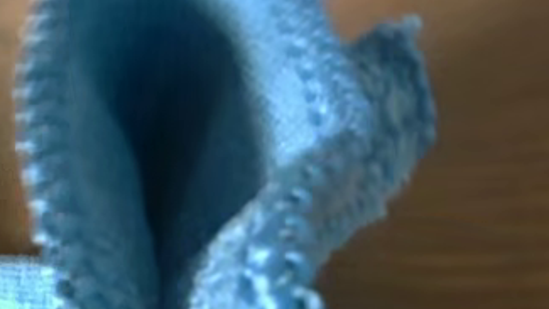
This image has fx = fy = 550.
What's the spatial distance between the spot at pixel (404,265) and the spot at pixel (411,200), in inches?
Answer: 0.8 inches
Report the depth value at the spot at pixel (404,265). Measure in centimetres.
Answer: 16.6 centimetres
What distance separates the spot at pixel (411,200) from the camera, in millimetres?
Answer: 173 millimetres
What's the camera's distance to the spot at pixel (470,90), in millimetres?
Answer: 180 millimetres
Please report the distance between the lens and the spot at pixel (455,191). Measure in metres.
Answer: 0.170 metres
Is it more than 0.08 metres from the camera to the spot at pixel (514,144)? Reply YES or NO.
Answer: YES
